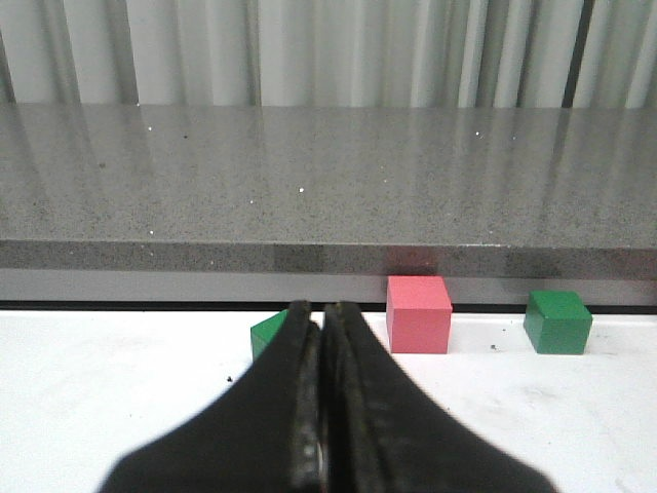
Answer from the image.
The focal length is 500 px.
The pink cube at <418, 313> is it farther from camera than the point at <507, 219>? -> No.
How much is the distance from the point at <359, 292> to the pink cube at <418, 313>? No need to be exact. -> 10 cm.
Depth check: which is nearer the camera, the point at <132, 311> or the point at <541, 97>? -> The point at <132, 311>.
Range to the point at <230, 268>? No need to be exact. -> 58 cm.
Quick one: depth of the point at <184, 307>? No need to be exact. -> 61 cm.
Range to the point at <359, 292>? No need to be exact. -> 59 cm.
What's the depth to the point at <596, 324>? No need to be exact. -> 58 cm.
